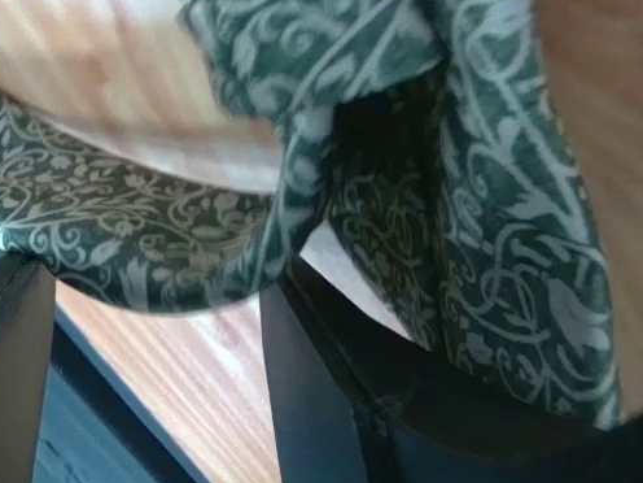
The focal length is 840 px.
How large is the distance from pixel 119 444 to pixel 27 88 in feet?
0.516

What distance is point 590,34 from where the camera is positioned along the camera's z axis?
0.105 meters

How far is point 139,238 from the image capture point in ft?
0.471

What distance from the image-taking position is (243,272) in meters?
0.135

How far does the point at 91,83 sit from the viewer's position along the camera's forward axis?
148 millimetres

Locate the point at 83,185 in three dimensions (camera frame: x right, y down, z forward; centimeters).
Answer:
(-4.5, -1.1, 15.4)

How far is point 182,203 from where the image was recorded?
0.495 feet

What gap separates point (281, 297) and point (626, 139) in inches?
1.91

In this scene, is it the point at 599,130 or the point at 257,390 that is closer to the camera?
the point at 599,130

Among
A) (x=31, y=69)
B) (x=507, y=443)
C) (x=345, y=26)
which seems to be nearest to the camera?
(x=507, y=443)

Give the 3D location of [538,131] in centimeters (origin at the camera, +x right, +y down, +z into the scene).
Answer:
(2.2, -1.2, 9.3)

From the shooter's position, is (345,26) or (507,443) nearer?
(507,443)

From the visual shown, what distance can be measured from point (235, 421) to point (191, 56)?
0.126 m

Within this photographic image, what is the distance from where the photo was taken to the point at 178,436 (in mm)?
256

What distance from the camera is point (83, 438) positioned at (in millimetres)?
290

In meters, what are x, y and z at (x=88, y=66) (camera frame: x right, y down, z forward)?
(-0.042, -0.031, 0.145)

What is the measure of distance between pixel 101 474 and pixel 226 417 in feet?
0.338

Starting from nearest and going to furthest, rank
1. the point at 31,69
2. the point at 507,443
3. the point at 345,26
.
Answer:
the point at 507,443 < the point at 345,26 < the point at 31,69

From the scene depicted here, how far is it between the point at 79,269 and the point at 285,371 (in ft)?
0.161

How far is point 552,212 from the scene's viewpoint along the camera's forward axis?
0.317ft

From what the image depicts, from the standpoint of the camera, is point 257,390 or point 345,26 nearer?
point 345,26

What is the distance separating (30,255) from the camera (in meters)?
0.128
